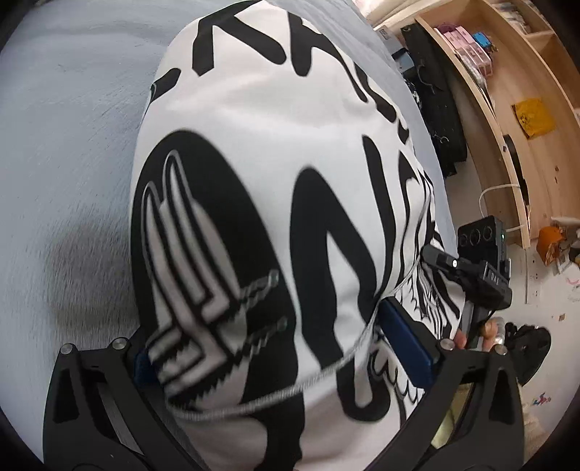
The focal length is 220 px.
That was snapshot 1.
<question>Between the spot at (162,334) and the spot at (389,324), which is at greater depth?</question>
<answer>The spot at (389,324)</answer>
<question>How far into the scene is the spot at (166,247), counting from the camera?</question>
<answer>2.3 inches</answer>
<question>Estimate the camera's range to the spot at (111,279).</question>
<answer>3.1 inches</answer>
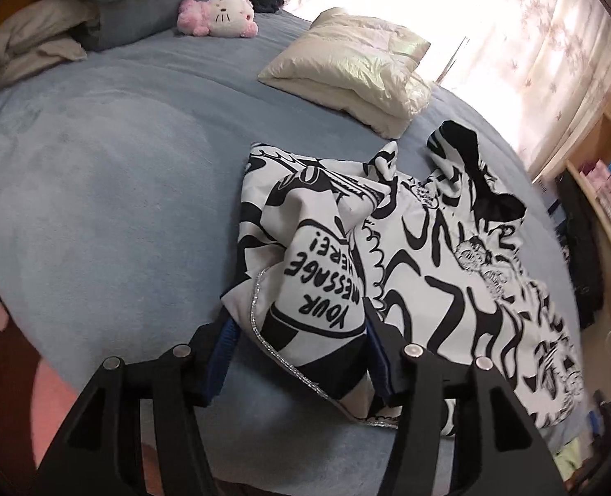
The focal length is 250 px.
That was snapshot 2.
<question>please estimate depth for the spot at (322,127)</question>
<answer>14.3 inches</answer>
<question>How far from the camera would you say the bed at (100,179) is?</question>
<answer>7.2 inches</answer>
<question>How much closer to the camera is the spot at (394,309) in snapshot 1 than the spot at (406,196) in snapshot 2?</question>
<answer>7.7 inches</answer>
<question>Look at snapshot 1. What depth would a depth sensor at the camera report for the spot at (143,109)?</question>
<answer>3.8 inches</answer>
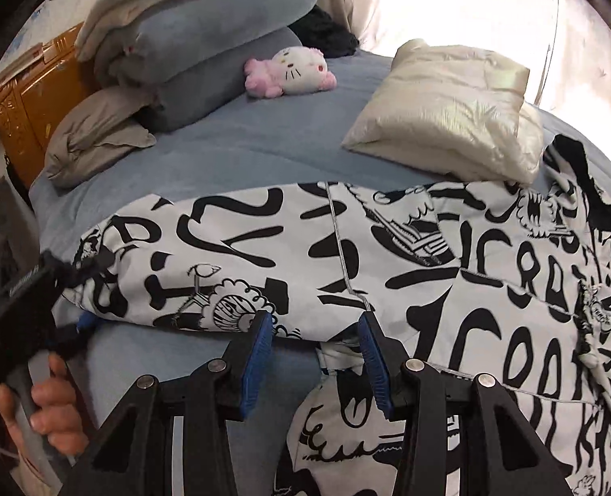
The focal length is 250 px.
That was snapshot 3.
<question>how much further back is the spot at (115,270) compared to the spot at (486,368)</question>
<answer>1.7 inches</answer>
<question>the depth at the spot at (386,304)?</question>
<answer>7.4 inches</answer>
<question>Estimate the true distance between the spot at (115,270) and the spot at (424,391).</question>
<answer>9.7 inches</answer>
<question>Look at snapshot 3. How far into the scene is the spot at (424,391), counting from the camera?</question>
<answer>2.4 inches</answer>
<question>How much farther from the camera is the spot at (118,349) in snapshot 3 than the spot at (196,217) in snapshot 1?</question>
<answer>5.0 inches</answer>
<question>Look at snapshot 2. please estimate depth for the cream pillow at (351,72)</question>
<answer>13.5 inches</answer>
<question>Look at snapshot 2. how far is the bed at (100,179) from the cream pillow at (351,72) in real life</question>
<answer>15.4 inches</answer>
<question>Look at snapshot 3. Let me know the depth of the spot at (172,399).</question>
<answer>2.5 inches</answer>
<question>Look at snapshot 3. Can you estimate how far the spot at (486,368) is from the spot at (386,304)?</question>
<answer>4.0 inches</answer>
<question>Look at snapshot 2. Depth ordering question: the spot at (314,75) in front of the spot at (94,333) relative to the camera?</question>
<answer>Nope</answer>
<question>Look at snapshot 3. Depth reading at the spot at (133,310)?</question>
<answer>7.4 inches</answer>
